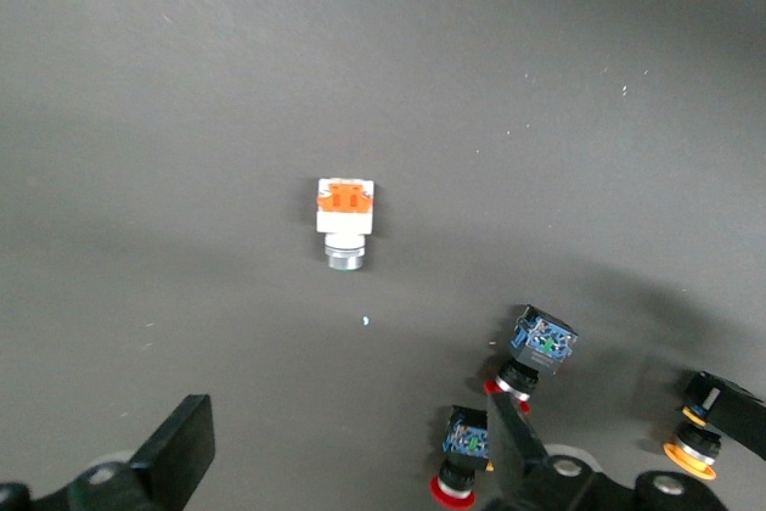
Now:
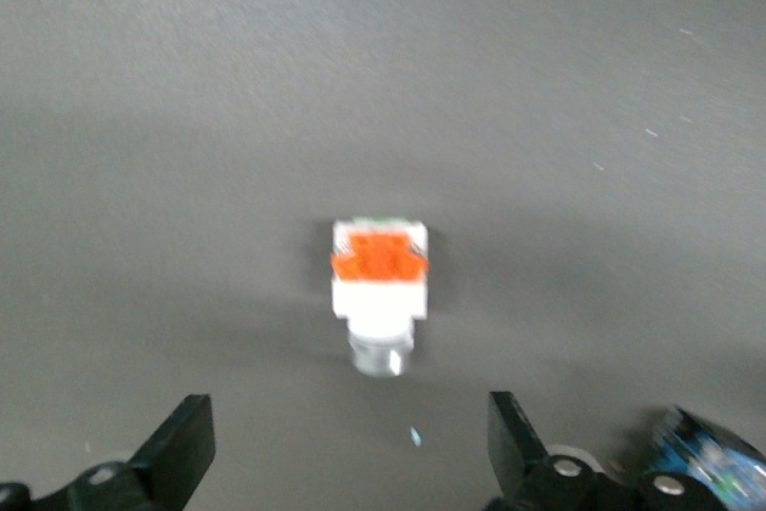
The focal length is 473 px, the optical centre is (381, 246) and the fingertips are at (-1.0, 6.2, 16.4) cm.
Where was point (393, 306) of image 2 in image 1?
[352, 226]
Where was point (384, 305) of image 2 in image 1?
[347, 226]
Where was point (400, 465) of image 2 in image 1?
[354, 337]
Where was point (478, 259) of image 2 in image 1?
[405, 204]
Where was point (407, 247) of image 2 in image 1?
[361, 192]
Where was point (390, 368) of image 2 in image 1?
[350, 267]
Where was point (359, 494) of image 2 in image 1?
[327, 357]
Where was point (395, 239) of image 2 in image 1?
[354, 187]
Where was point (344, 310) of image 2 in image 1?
[323, 229]
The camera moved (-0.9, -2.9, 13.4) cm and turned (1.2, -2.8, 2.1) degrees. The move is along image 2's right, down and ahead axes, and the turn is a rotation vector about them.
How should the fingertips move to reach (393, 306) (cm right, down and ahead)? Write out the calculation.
In image 1: (352, 226)
Lens distortion: small
With the camera's turn undone = (352, 226) rotated by (-1.2, 2.8, -2.1) degrees = (375, 237)
Disparity in y = 237 − 306 = -69 px
Pixels from centre = 237 − 246 = -9 px
Depth = (focal length × move down − pixels from centre × move ahead) ÷ disparity = (473 × (-2.9) − (-9) × 13.4) ÷ (-69) = (-1371.7 − (-120.6)) ÷ (-69) = -1251.1 ÷ (-69) = 18.1 cm
Right of the camera = (x − centre x) × depth ÷ focal length = (393 − 381) × 18.1 ÷ 473 = 0.5 cm
Down from the camera = (y − centre y) × depth ÷ focal length = (306 − 246) × 18.1 ÷ 473 = 2.3 cm
Offset = (right, down, depth) − fingertips = (0.5, 2.3, 18.1) − (-1.0, 6.2, 16.4) = (1.5, -3.9, 1.7) cm
If I closed now, would that point be between the fingertips? no
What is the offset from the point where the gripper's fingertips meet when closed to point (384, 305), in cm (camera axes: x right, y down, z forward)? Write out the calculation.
In image 1: (347, 226)
Lens distortion: small
With the camera's turn undone = (347, 226) rotated by (-1.2, 2.8, -2.1) degrees = (370, 237)
Disparity in y = 237 − 305 = -68 px
Pixels from centre = 237 − 246 = -9 px
Depth = (focal length × move down − pixels from centre × move ahead) ÷ disparity = (473 × (-2.9) − (-9) × 13.4) ÷ (-68) = (-1371.7 − (-120.6)) ÷ (-68) = -1251.1 ÷ (-68) = 18.4 cm
Right of the camera = (x − centre x) × depth ÷ focal length = (384 − 381) × 18.4 ÷ 473 = 0.1 cm
Down from the camera = (y − centre y) × depth ÷ focal length = (305 − 246) × 18.4 ÷ 473 = 2.3 cm
Offset = (right, down, depth) − fingertips = (0.1, 2.3, 18.4) − (-1.0, 6.2, 16.4) = (1.1, -3.9, 2.0) cm
If I closed now, would that point be between the fingertips? no
